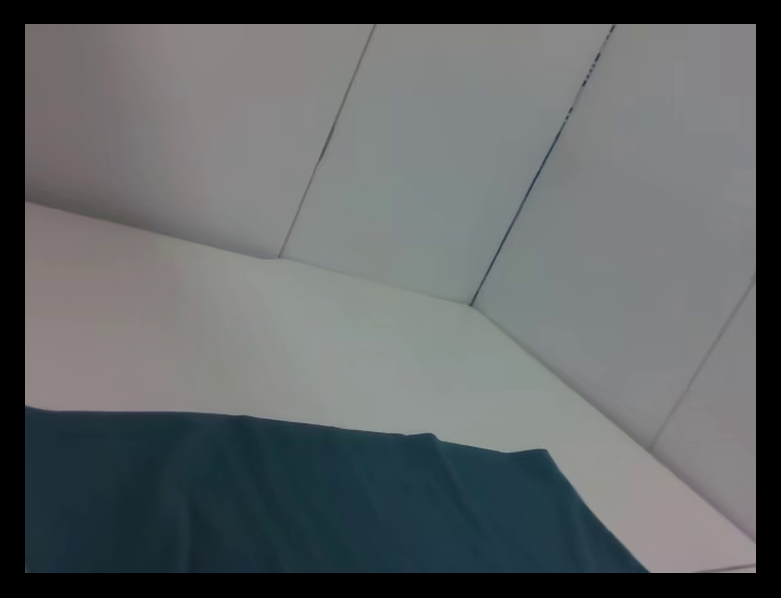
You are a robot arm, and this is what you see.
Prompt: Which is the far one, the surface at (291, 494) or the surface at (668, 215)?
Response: the surface at (668, 215)

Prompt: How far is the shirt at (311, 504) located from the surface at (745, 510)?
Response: about 59.0 cm

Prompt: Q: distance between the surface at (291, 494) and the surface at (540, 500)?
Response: about 26.1 cm

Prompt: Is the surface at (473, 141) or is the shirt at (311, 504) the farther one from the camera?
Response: the surface at (473, 141)

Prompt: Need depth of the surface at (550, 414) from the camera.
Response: about 87.7 cm

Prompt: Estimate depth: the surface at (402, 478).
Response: about 57.4 cm

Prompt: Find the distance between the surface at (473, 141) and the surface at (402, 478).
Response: about 61.5 cm

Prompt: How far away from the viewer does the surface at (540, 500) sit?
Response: about 63.9 cm

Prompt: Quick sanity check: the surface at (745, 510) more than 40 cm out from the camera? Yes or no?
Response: yes

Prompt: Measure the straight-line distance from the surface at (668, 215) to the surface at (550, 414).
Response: about 32.5 cm

